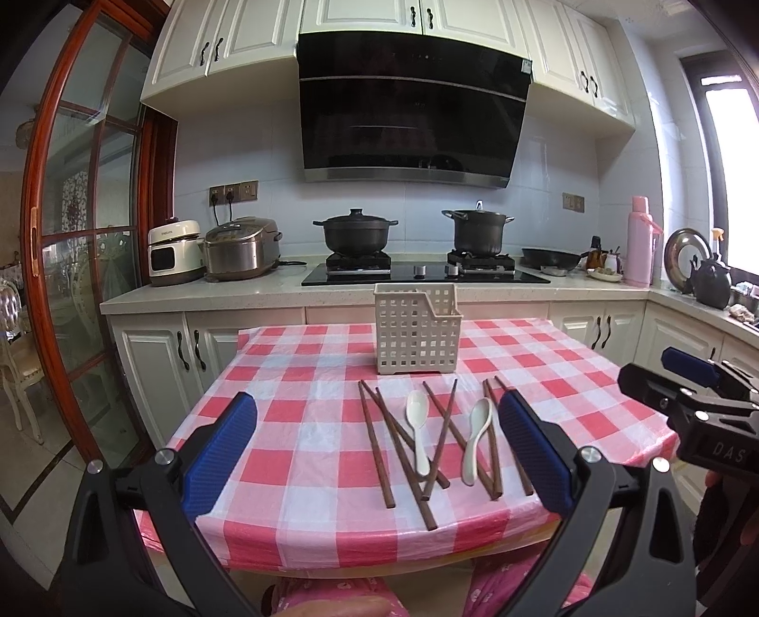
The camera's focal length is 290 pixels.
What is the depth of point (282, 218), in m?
1.239
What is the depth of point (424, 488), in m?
0.259
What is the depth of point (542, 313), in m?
0.819
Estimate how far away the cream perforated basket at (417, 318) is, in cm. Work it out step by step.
Physical size: about 14.2 cm
Edge pixels: (376, 329), (460, 326)
Size in the image = sqrt((460 - 376)^2 + (329 - 326)^2) = 84 px
Distance from the camera = focal length * physical size / size in the image = 290 * 14.2 / 84 = 49.0 cm
